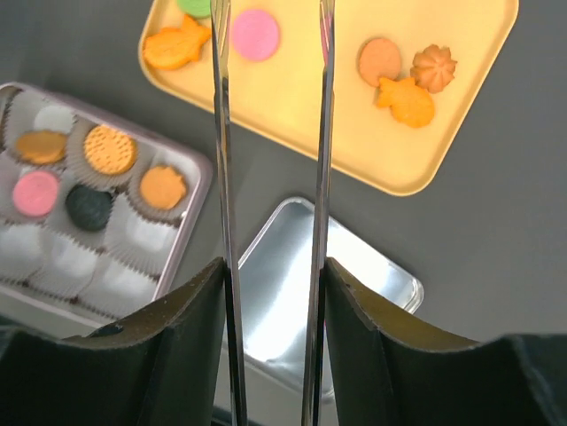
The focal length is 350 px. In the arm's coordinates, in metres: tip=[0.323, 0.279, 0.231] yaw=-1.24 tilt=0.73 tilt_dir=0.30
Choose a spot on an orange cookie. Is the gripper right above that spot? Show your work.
Orange cookie: at (109, 148)
Spot straight below the gripper: (271, 205)
Gap right in the picture ≈ -0.154 m
Gap up in the picture ≈ 0.055 m
Picture right, in the arm's axes = (cos(yaw), sin(yaw)) = (cos(-1.24), sin(-1.24)) = (0.325, -0.946)
Picture up, in the arm's axes = (-sin(yaw), cos(yaw)) = (0.946, 0.325)
Move = gap right × picture right + gap up × picture up = -0.154 × (0.325, -0.946) + 0.055 × (0.946, 0.325) = (0.002, 0.164) m
New position = tip + move = (0.323, 0.279) + (0.002, 0.164) = (0.325, 0.443) m
Distance to move = √(0.002² + 0.164²) = 0.164 m
Lined up (within 0.02 m)? 0.164 ≥ 0.02, so no
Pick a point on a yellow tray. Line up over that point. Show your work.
Yellow tray: at (394, 157)
Spot straight below the gripper: (271, 205)
Gap right in the picture ≈ 0.124 m
Gap up in the picture ≈ 0.050 m
Picture right, in the arm's axes = (cos(yaw), sin(yaw)) = (cos(-1.24), sin(-1.24)) = (0.325, -0.946)
Picture up, in the arm's axes = (-sin(yaw), cos(yaw)) = (0.946, 0.325)
Move = gap right × picture right + gap up × picture up = 0.124 × (0.325, -0.946) + 0.050 × (0.946, 0.325) = (0.088, -0.101) m
New position = tip + move = (0.323, 0.279) + (0.088, -0.101) = (0.411, 0.178) m
Distance to move = √(0.088² + (-0.101)²) = 0.134 m
Lined up before the move (within 0.02 m)? 0.134 ≥ 0.02, so no
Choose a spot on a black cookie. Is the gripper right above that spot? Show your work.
Black cookie: at (89, 206)
Spot straight below the gripper: (271, 205)
Gap right in the picture ≈ -0.175 m
Gap up in the picture ≈ 0.001 m
Picture right, in the arm's axes = (cos(yaw), sin(yaw)) = (cos(-1.24), sin(-1.24)) = (0.325, -0.946)
Picture up, in the arm's axes = (-sin(yaw), cos(yaw)) = (0.946, 0.325)
Move = gap right × picture right + gap up × picture up = -0.175 × (0.325, -0.946) + 0.001 × (0.946, 0.325) = (-0.056, 0.166) m
New position = tip + move = (0.323, 0.279) + (-0.056, 0.166) = (0.267, 0.445) m
Distance to move = √((-0.056)² + 0.166²) = 0.175 m
Lined up (within 0.02 m)? 0.175 ≥ 0.02, so no
